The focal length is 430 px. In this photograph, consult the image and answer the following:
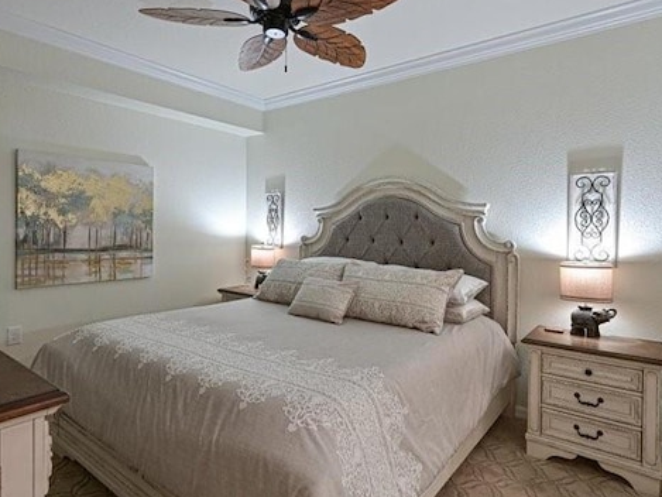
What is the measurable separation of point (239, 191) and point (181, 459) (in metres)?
3.40

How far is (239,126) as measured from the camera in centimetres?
422

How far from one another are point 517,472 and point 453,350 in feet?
2.55

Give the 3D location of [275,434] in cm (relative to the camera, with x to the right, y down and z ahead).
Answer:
(-17, 59, 140)

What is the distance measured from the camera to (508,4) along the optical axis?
2.44 metres

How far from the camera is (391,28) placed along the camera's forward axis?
9.06 ft

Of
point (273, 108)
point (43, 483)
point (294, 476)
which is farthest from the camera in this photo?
point (273, 108)

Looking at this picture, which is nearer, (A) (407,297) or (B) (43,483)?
(B) (43,483)

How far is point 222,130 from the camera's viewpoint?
4.39m

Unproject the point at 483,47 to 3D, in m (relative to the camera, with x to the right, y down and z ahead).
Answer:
(1.08, -1.43, 2.96)

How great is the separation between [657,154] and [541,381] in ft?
4.82

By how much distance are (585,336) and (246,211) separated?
11.3 ft

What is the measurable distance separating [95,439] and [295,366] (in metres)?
1.06

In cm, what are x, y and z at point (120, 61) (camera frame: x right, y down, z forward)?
(-160, -143, 324)

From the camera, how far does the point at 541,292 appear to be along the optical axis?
283cm

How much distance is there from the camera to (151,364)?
6.15ft

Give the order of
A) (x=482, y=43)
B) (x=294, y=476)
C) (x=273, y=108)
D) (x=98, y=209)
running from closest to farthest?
1. (x=294, y=476)
2. (x=482, y=43)
3. (x=98, y=209)
4. (x=273, y=108)

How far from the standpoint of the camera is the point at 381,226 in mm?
3478

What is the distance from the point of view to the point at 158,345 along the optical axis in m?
2.06

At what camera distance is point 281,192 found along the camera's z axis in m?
4.36

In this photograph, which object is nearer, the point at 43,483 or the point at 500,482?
the point at 43,483

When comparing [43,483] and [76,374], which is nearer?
[43,483]

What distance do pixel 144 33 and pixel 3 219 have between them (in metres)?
1.64
